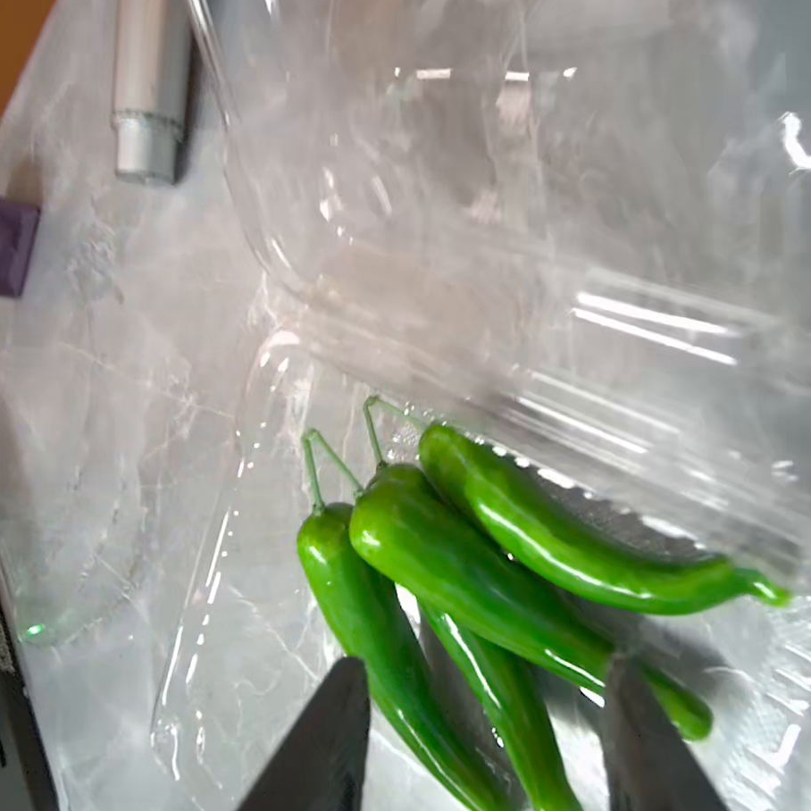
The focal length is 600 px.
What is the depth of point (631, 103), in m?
0.18
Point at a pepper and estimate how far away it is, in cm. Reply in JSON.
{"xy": [484, 484], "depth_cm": 16.7}
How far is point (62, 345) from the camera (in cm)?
33.8
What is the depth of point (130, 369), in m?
0.30
